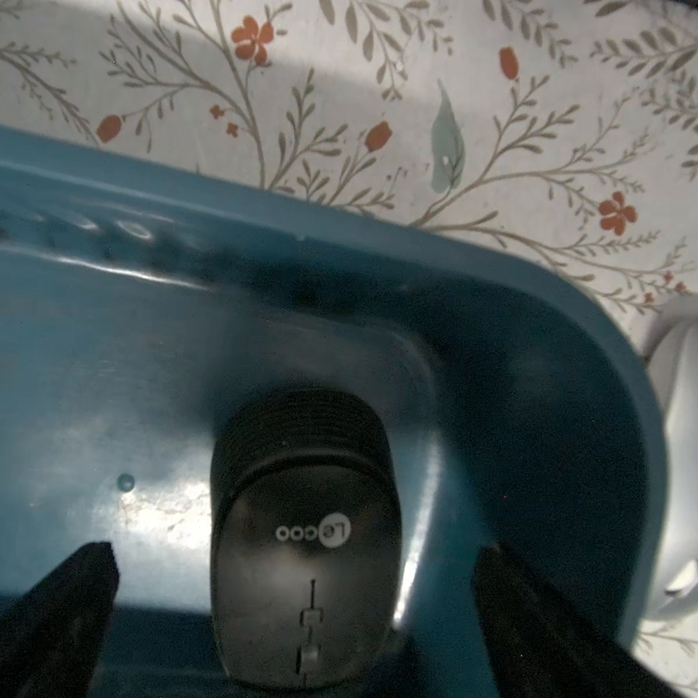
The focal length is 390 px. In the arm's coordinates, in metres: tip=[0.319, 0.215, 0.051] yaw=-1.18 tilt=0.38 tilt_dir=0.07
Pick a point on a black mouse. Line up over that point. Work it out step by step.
Black mouse: pixel (305, 531)
Spot straight below the gripper: (298, 542)
Error right in the image ≈ 0.002 m
Error up in the image ≈ 0.003 m
Image right, in the arm's axes = (cos(yaw), sin(yaw)) = (cos(-1.18), sin(-1.18)) = (0.381, -0.925)
Image up, in the arm's axes = (-sin(yaw), cos(yaw)) = (0.925, 0.381)
Move = error right × image right + error up × image up = 0.002 × (0.381, -0.925) + 0.003 × (0.925, 0.381) = (0.004, -0.001) m
New position = tip + move = (0.319, 0.215) + (0.004, -0.001) = (0.323, 0.214) m
Distance to move = √(0.004² + (-0.001)²) = 0.004 m
Lined up already (within 0.02 m)? 0.004 < 0.02, so yes
